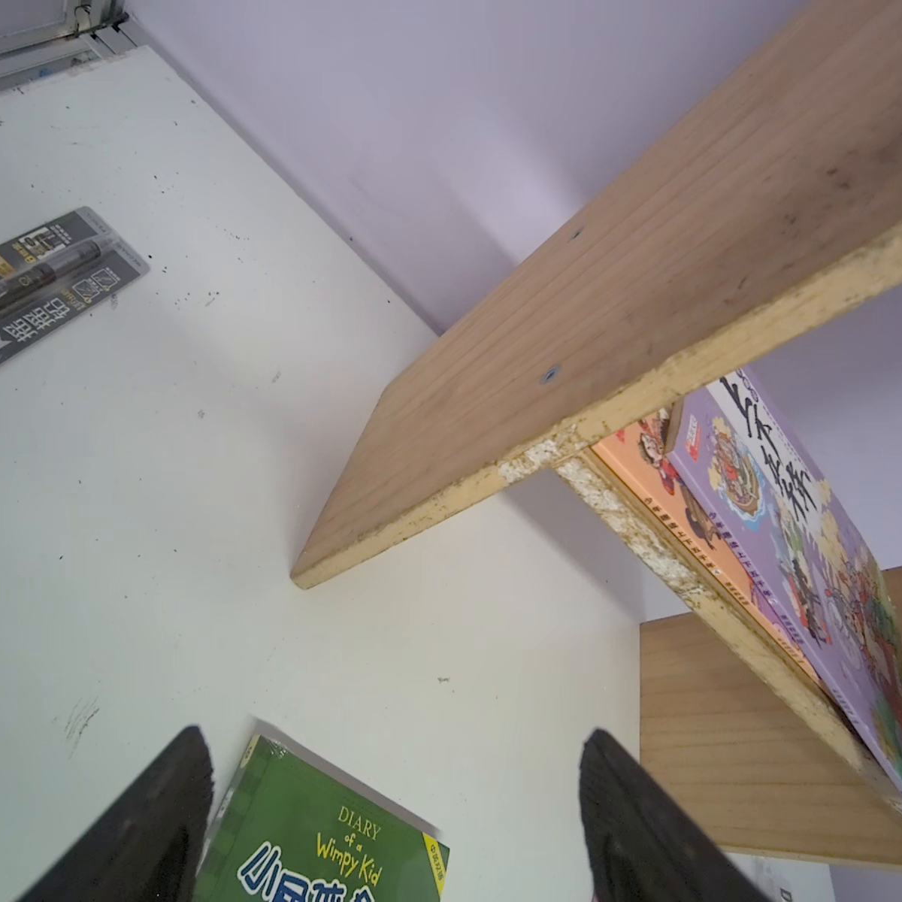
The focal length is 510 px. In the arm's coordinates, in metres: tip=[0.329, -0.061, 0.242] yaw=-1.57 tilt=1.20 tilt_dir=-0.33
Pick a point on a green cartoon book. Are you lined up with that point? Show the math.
Green cartoon book: pixel (304, 840)
Spot straight below the gripper: (92, 803)
Offset right in the image ≈ 0.107 m
Offset up in the image ≈ -0.014 m
Image right, in the arm's axes = (cos(yaw), sin(yaw)) = (cos(-1.57), sin(-1.57)) = (0.001, -1.000)
Image up, in the arm's axes = (-sin(yaw), cos(yaw)) = (1.000, 0.001)
Move = offset right * image right + offset up * image up = 0.107 * (0.001, -1.000) + (-0.014) * (1.000, 0.001) = (-0.014, -0.107) m
New position = tip + move = (0.329, -0.061) + (-0.014, -0.107) = (0.315, -0.168) m
Distance to move = sqrt((-0.014)^2 + (-0.107)^2) = 0.108 m
Lined up (within 0.02 m)? 0.108 >= 0.02, so no
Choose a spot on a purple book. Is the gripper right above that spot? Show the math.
Purple book: pixel (755, 480)
Spot straight below the gripper: (92, 803)
Offset right in the image ≈ 0.223 m
Offset up in the image ≈ 0.132 m
Image right, in the arm's axes = (cos(yaw), sin(yaw)) = (cos(-1.57), sin(-1.57)) = (0.001, -1.000)
Image up, in the arm's axes = (-sin(yaw), cos(yaw)) = (1.000, 0.001)
Move = offset right * image right + offset up * image up = 0.223 * (0.001, -1.000) + 0.132 * (1.000, 0.001) = (0.132, -0.223) m
New position = tip + move = (0.329, -0.061) + (0.132, -0.223) = (0.461, -0.284) m
Distance to move = sqrt(0.132^2 + (-0.223)^2) = 0.259 m
Lined up (within 0.02 m)? 0.259 >= 0.02, so no
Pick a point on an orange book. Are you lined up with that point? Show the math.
Orange book: pixel (635, 449)
Spot straight below the gripper: (92, 803)
Offset right in the image ≈ 0.109 m
Offset up in the image ≈ 0.106 m
Image right, in the arm's axes = (cos(yaw), sin(yaw)) = (cos(-1.57), sin(-1.57)) = (0.001, -1.000)
Image up, in the arm's axes = (-sin(yaw), cos(yaw)) = (1.000, 0.001)
Move = offset right * image right + offset up * image up = 0.109 * (0.001, -1.000) + 0.106 * (1.000, 0.001) = (0.106, -0.109) m
New position = tip + move = (0.329, -0.061) + (0.106, -0.109) = (0.435, -0.170) m
Distance to move = sqrt(0.106^2 + (-0.109)^2) = 0.152 m
Lined up (within 0.02 m)? 0.152 >= 0.02, so no
